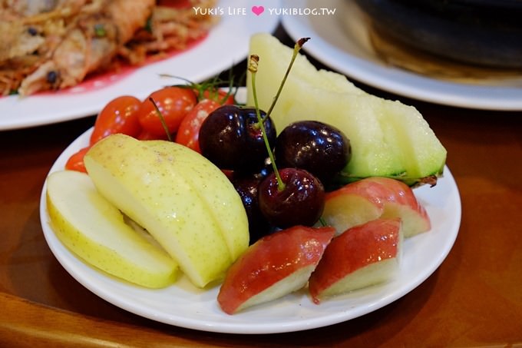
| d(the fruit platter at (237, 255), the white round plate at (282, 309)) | 0.027 m |
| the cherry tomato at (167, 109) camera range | 0.382 m |
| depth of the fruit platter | 0.311 m |
